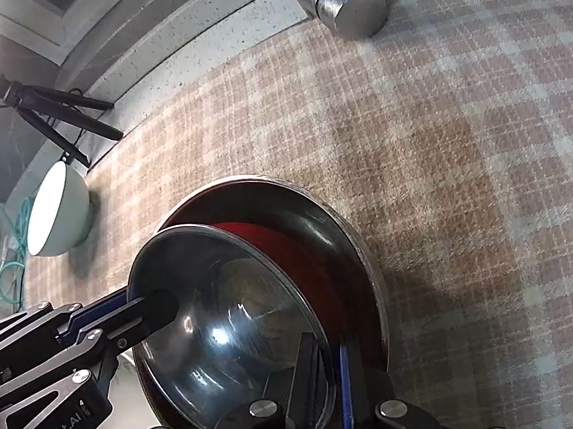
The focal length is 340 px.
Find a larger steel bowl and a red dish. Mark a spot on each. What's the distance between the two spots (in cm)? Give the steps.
Larger steel bowl: at (360, 256), depth ~ 12.4 cm
Red dish: at (291, 252), depth ~ 12.1 cm
Gap in the image plane ~ 2.5 cm
Depth gap = 12.4 - 12.1 = 0.3 cm
Straight-line distance = sqrt(gap in the image plane**2 + depth gap**2) = sqrt(2.5**2 + 0.3**2) = 2.5 cm
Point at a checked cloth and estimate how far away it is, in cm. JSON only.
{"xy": [546, 181], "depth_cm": 16.2}
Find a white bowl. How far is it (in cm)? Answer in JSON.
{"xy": [58, 209], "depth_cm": 25.7}
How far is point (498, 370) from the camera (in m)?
0.161
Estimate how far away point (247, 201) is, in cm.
14.9
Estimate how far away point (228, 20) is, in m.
0.337
